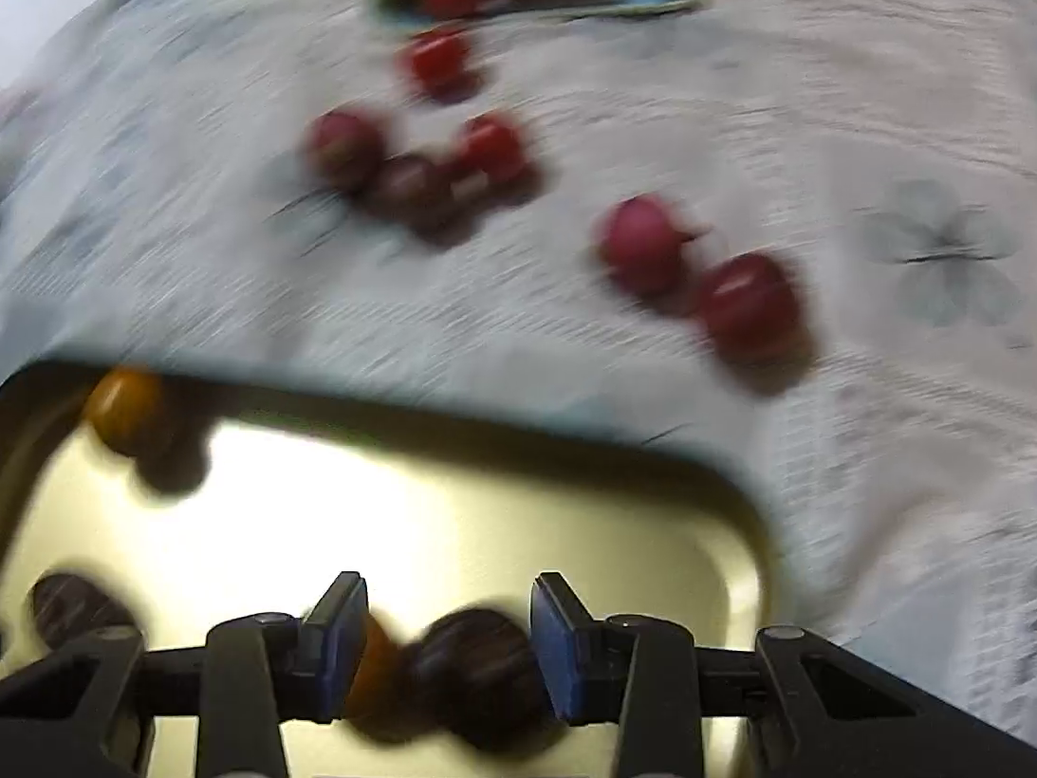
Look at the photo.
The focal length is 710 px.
The red cherry tomato at (491, 146) — how wide is it in reality in centimetres?
Looks like 2.6 cm.
